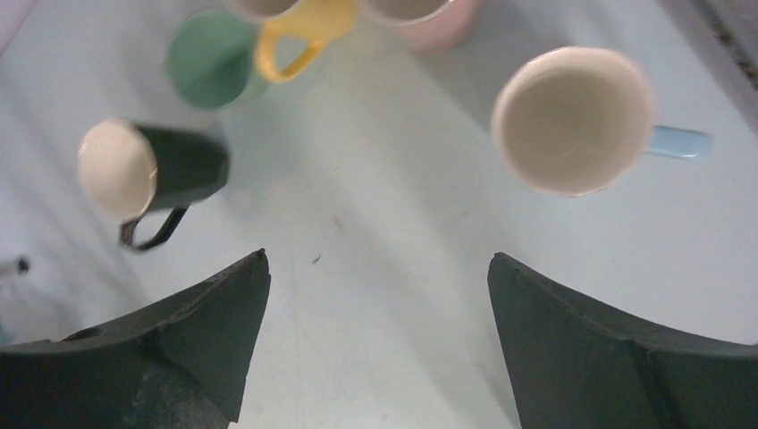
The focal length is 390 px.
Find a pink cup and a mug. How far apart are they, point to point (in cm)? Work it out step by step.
Pink cup: pixel (433, 22), depth ≈ 24.6 cm
Mug: pixel (551, 127), depth ≈ 30.5 cm
Offset across the image ≈ 11.5 cm
Depth offset = 30.5 - 24.6 = 5.9 cm
Total distance = √(offset across the image² + depth offset²) = √(11.5² + 5.9²) = 12.9 cm
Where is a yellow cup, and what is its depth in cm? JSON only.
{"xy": [316, 21], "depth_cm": 29.9}
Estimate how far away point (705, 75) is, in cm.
28.3
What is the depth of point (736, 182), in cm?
28.7
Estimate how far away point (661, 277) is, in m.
0.312
